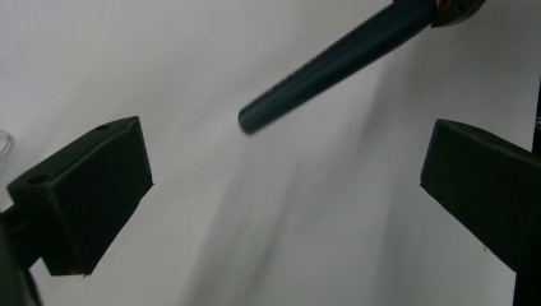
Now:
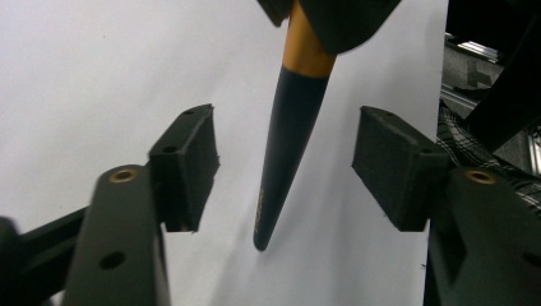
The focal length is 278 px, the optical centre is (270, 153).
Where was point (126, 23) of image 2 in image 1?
out of view
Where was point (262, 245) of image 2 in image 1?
moved
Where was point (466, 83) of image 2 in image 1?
out of view
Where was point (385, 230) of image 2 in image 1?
hidden
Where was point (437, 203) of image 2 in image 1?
on the gripper
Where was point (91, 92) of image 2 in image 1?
[151, 40]
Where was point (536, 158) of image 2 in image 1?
out of view
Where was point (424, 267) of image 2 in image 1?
hidden
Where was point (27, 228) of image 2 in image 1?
hidden
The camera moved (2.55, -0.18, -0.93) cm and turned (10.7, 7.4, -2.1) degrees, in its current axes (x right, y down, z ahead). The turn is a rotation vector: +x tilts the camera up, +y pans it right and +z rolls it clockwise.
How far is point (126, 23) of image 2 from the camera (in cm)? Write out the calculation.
Match in image 1: out of view, so can't triangulate
Estimated depth ≈ 24.1 cm
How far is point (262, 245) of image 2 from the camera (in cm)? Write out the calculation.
Match in image 1: it moved, so can't triangulate
Estimated depth ≈ 15.2 cm
